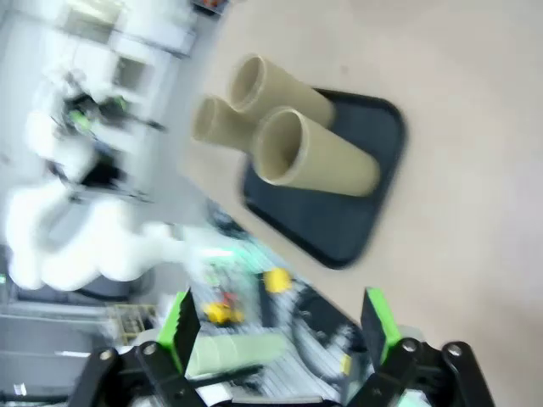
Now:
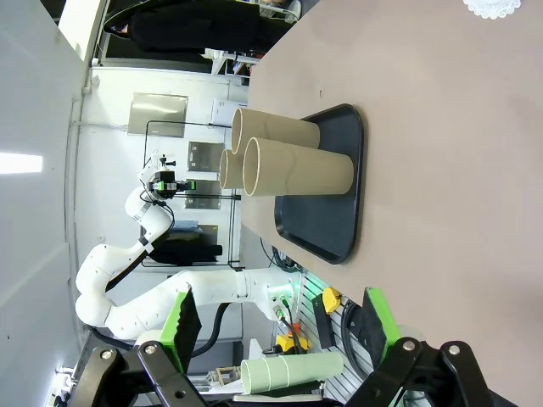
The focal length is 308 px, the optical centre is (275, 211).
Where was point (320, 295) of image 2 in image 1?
[268, 273]
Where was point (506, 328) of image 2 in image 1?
[512, 373]
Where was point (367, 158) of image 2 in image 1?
[401, 169]
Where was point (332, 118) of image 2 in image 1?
[358, 105]
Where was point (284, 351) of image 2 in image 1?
[219, 322]
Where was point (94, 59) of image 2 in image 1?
out of view
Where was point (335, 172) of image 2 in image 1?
[365, 174]
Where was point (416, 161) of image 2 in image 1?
[466, 199]
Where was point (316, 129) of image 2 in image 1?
[330, 106]
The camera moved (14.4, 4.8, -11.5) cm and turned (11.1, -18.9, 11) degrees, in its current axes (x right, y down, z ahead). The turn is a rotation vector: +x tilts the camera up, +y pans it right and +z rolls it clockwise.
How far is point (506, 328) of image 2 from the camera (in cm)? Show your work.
Same point in image 1: (512, 373)
Lens distortion: too large to triangulate
Estimated depth ≈ 21.4 cm
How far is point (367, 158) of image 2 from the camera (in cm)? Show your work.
Same point in image 1: (401, 169)
Lens distortion: too large to triangulate
Estimated depth ≈ 43.8 cm
